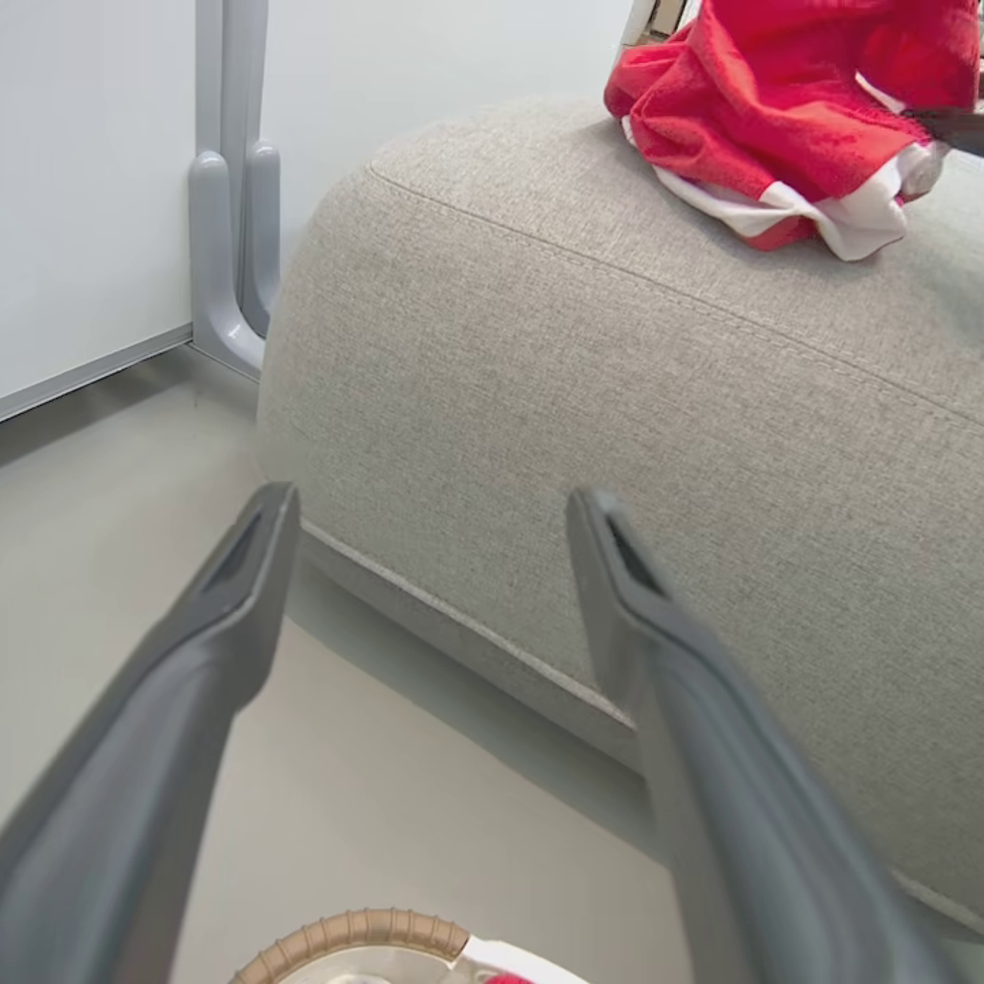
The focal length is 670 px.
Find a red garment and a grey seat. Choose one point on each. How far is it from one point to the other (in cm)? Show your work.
Red garment: at (755, 114), depth: about 26.8 cm
Grey seat: at (936, 448), depth: about 25.2 cm
Gap in the image plane: about 15.0 cm
Depth gap = 26.8 - 25.2 = 1.6 cm
Total distance = sqrt(gap in the image plane^2 + depth gap^2) = sqrt(15.0^2 + 1.6^2) = 15.1 cm
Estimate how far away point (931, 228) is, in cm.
33.2
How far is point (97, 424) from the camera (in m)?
0.617
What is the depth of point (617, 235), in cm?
29.9
